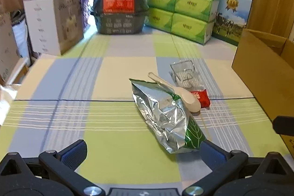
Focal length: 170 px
> How wide is the shiny silver bag near (166, 119) where the fingers would close on it?
Options: 4.7 centimetres | 7.0 centimetres
7.0 centimetres
> Say which is more distant from the camera: the little red packet near (201, 98) or the shiny silver bag near (166, 119).
Options: the little red packet | the shiny silver bag
the little red packet
> Find the real distance, not the image one, between the pale plastic spoon near (180, 93) and the little red packet near (201, 98).
Options: 4.6 centimetres | 2.9 centimetres | 7.2 centimetres
4.6 centimetres
